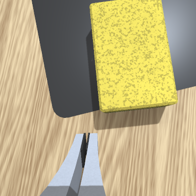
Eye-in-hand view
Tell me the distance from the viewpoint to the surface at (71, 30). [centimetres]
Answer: 17.6 cm
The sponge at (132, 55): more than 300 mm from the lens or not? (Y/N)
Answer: N
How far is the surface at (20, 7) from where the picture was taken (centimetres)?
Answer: 18.7 cm
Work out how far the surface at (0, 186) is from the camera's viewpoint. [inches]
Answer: 6.4 in
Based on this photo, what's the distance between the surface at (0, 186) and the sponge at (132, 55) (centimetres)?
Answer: 17.5 cm
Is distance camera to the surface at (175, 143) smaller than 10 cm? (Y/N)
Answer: N
